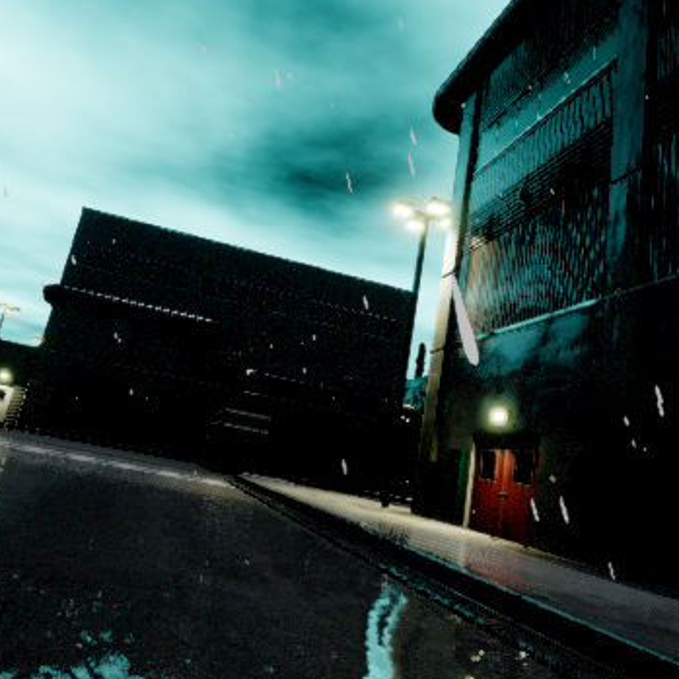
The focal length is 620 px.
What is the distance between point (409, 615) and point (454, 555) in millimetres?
3225

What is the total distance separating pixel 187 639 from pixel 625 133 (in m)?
12.9

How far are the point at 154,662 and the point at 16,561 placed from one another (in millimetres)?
1989

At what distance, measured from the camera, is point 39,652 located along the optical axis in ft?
9.28

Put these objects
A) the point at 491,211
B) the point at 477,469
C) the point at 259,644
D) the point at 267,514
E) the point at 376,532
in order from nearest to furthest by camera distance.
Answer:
the point at 259,644 → the point at 376,532 → the point at 267,514 → the point at 477,469 → the point at 491,211

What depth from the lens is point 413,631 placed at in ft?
15.7

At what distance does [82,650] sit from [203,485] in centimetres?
1535

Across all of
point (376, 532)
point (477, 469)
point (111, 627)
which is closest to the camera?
point (111, 627)

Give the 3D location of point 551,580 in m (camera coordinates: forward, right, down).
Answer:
(7.58, 2.44, 2.75)

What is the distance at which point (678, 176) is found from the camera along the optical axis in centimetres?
1142

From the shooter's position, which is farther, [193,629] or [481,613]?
[481,613]

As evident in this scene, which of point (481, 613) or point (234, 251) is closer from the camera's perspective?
point (481, 613)

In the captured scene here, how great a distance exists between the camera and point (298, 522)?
11.7m

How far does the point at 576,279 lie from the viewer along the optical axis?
1376 cm

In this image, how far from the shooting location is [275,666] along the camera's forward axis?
332cm

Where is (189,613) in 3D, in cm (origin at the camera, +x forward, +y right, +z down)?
(399, -93, 168)

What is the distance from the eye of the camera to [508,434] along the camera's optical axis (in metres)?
15.4

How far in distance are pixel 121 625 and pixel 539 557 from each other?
30.2 ft

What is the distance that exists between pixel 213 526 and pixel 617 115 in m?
11.5

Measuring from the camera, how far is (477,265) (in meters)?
18.6

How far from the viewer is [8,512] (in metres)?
6.44

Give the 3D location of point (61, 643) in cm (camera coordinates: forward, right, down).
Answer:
(301, -131, 141)
